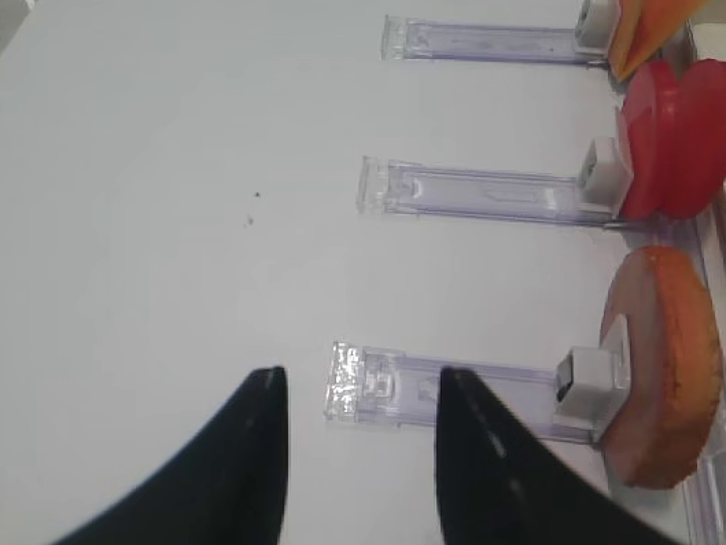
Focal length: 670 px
Q: Quick one: the point at 523,367 or the point at 7,56, which is farther out from the camera?
A: Of the two, the point at 7,56 and the point at 523,367, the farther is the point at 7,56.
Q: What's the z-distance of the point at 384,181 from the camera? Roughly is fine.
A: The point at 384,181 is at a depth of 41 cm.
Q: What's the camera's distance to the point at 56,471? Roughly is fine.
A: The camera sees the point at 56,471 at a depth of 32 cm.
Q: Guess how far the point at 681,100 is from the lens. Roughly is fine.
A: The point at 681,100 lies at roughly 32 cm from the camera.
Q: What's the camera depth reading for the point at 721,69? Roughly is fine.
A: The distance between the lens and the point at 721,69 is 31 cm.
Q: Please estimate how far the point at 7,56 lies from the point at 681,100. Roughly is fine.
A: Taking depth into account, the point at 7,56 and the point at 681,100 are 45 cm apart.
Q: How far into the scene is the point at 712,77, counting from the camera? Roughly is fine.
A: In this image, the depth of the point at 712,77 is roughly 31 cm.
